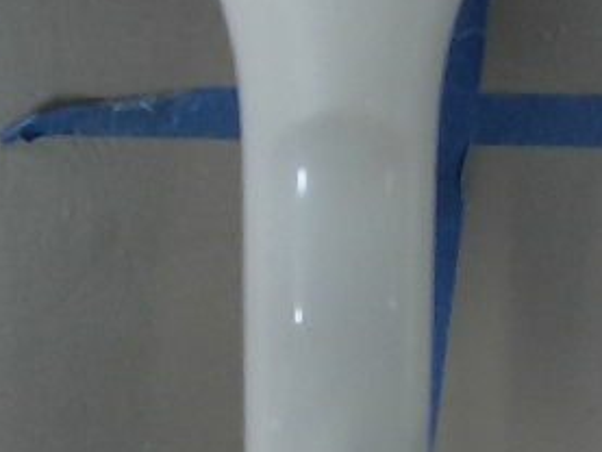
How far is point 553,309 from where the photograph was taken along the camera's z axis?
19.5 cm

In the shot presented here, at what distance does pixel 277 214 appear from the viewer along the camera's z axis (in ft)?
0.399

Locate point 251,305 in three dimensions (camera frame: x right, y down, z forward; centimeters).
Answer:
(-0.6, 1.0, 12.7)

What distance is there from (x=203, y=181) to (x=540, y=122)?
0.060m

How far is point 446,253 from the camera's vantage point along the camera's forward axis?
187mm

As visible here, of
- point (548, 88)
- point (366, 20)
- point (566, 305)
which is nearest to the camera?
point (366, 20)

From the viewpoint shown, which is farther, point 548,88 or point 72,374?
point 72,374

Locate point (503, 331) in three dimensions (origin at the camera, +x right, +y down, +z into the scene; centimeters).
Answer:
(3.9, 2.1, 19.7)

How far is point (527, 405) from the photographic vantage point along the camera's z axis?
0.206m

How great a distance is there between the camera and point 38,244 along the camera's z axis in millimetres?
188

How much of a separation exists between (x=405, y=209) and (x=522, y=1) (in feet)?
0.190

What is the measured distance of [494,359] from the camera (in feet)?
0.658

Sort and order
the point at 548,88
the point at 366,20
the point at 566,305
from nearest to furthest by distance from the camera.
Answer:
the point at 366,20 → the point at 548,88 → the point at 566,305

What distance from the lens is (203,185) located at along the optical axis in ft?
0.598

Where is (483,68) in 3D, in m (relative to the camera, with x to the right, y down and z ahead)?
(0.031, -0.026, 0.170)

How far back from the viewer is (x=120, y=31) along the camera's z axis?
168mm

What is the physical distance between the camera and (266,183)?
0.122 meters

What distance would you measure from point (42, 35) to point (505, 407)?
11.6 cm

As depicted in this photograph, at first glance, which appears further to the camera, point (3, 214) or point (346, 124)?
point (3, 214)

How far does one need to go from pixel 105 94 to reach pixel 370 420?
8.0 centimetres

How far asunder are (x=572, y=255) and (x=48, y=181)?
9.7cm

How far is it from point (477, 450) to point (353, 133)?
0.114 meters

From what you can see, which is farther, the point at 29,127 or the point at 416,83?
the point at 29,127
